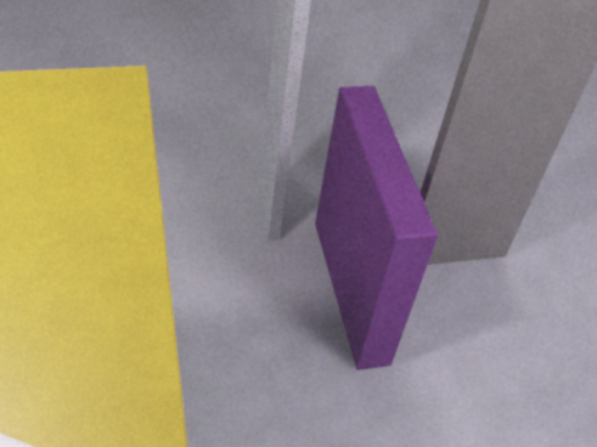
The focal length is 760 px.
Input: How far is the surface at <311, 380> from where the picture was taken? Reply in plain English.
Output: It's 1.78m away.
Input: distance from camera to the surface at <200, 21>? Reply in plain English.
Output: 2.67m or so.
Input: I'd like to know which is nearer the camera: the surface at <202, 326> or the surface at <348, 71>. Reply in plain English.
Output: It's the surface at <202, 326>.
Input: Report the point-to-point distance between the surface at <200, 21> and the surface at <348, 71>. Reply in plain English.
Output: Around 0.57m, point to point.
